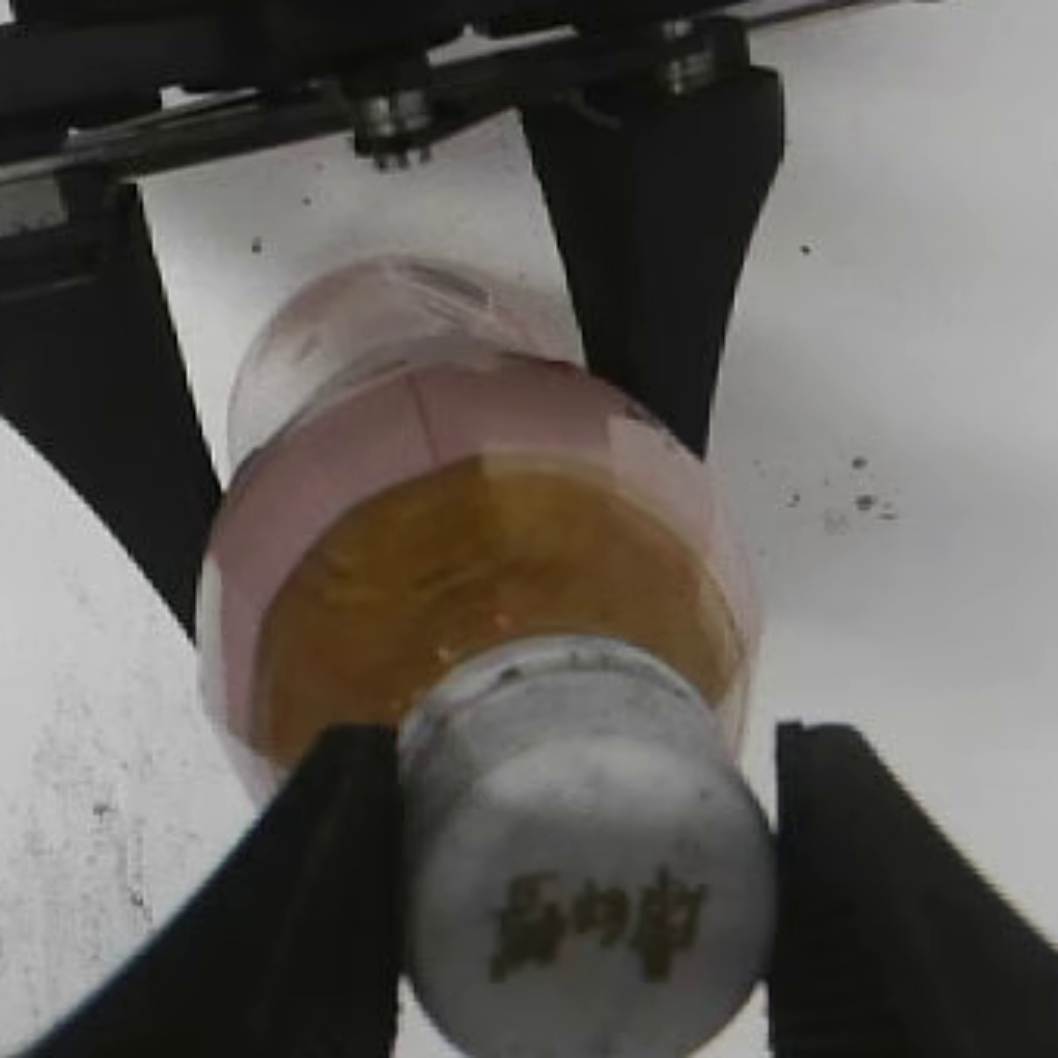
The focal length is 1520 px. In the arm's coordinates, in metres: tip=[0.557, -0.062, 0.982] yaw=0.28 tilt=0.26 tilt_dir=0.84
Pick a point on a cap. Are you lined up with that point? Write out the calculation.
Cap: pixel (592, 907)
Spot straight below the gripper: (594, 846)
Error right in the picture: about -0.002 m
Error up in the picture: about 0.000 m
Picture right, in the arm's axes = (cos(yaw), sin(yaw)) = (cos(0.28), sin(0.28)) = (0.961, 0.276)
Picture up, in the arm's axes = (-sin(yaw), cos(yaw)) = (-0.276, 0.961)
Move = error right * picture right + error up * picture up = -0.002 * (0.961, 0.276) + 0.000 * (-0.276, 0.961) = (-0.002, -0.001) m
New position = tip + move = (0.557, -0.062) + (-0.002, -0.001) = (0.555, -0.063) m
Length of the move = sqrt((-0.002)^2 + (-0.001)^2) = 0.002 m
Lined up (within 0.02 m)? 0.002 < 0.02, so yes
